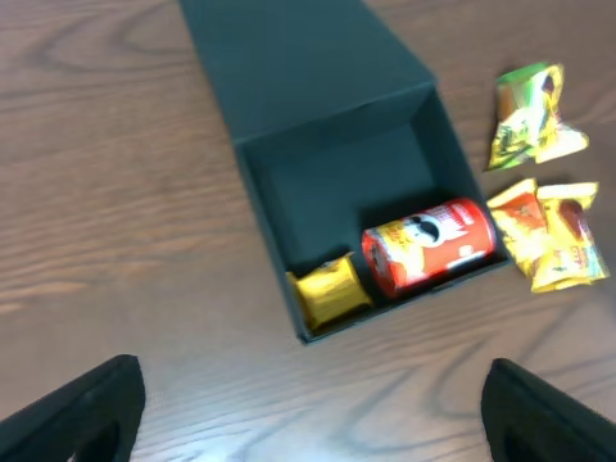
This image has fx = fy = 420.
Query: I need the distance between the fingertips and the can near (x=427, y=243). (Unit: centimeters) No need to be exact.
Result: 30 centimetres
Query: What's the depth to the green packet near (x=533, y=135)? (Unit: centimeters) No need to be exact.
Result: 44 centimetres
Query: State whether the green packet near (x=533, y=135) appears left or right of the gripper.
Result: Right
